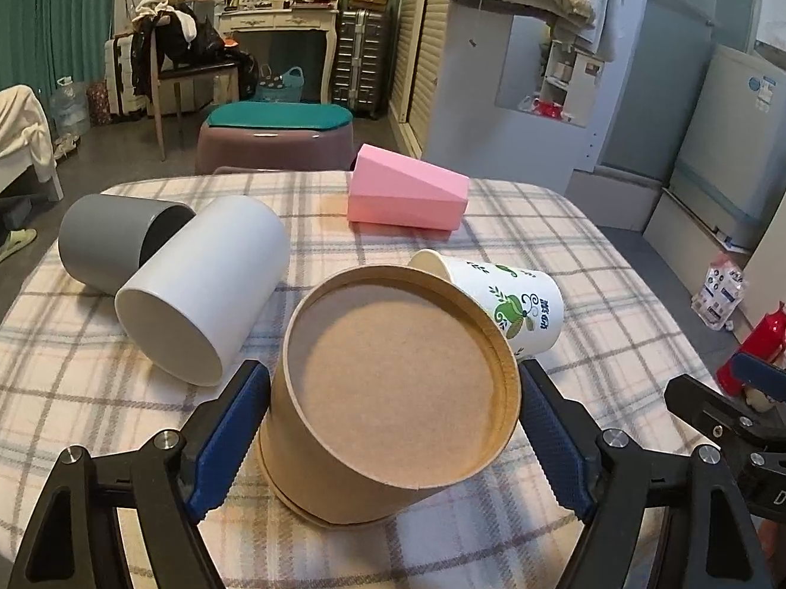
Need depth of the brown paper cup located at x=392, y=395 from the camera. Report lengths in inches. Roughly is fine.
4 in.

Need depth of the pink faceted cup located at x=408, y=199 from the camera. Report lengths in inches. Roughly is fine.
11 in.

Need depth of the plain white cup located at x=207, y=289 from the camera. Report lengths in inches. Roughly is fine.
6 in.

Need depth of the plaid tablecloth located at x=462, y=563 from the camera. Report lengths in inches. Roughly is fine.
5 in.

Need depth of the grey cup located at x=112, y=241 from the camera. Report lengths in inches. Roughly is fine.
7 in.

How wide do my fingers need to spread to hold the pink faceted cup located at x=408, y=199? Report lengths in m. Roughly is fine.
0.06 m.

